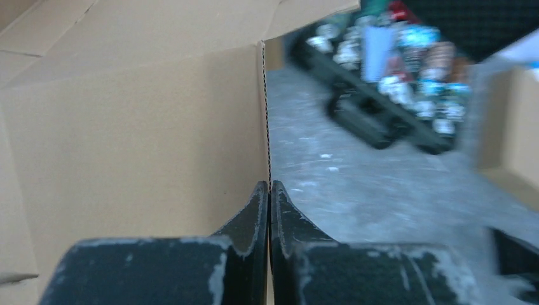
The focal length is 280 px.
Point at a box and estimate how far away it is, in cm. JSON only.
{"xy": [510, 141], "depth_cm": 51.0}
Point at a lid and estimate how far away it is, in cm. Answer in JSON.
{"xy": [484, 25], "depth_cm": 47.6}
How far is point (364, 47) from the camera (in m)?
0.447
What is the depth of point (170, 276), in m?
0.031
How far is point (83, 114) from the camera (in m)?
0.224
